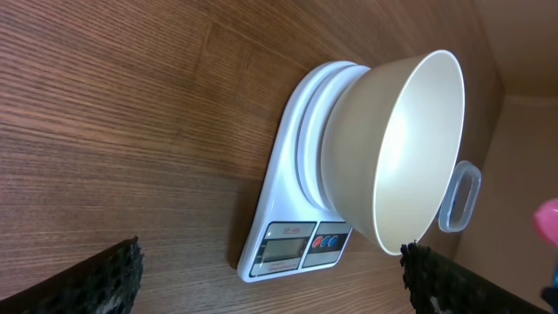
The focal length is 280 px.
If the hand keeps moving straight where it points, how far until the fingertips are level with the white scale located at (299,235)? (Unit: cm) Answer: 14.2 cm.
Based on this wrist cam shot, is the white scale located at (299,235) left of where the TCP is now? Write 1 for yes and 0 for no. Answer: 0
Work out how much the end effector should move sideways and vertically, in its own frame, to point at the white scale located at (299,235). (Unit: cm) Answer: Right 2.0 cm / down 11.5 cm.
